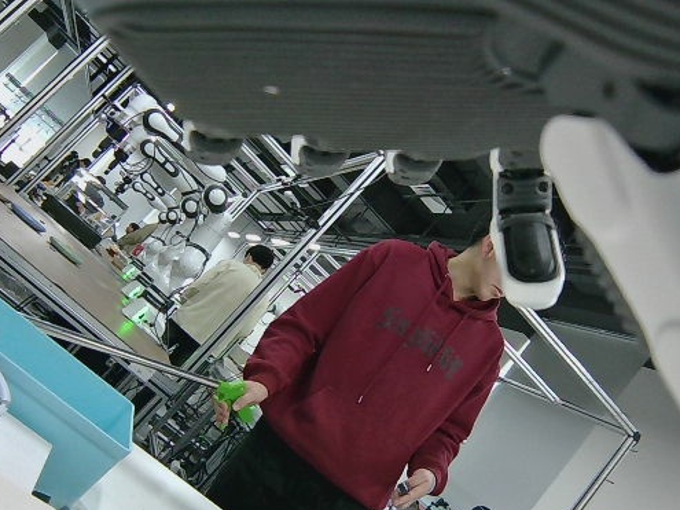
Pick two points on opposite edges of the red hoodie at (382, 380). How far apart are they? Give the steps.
True size ≈ 54.3 cm
Edge pixels: (305, 458), (462, 301)
Size in pixels = √((462 - 305)² + (458 - 301)²) = 222 px
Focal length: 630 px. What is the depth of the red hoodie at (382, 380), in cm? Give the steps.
Distance from the camera = focal length · true size / size in pixels = 630 · 54.3 / 222 = 154.1 cm
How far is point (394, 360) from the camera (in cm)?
155.3
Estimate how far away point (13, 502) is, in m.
0.468
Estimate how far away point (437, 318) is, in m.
1.574
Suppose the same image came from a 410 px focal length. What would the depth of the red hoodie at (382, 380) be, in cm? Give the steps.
Distance from the camera = focal length · true size / size in pixels = 410 · 54.3 / 222 = 100.3 cm
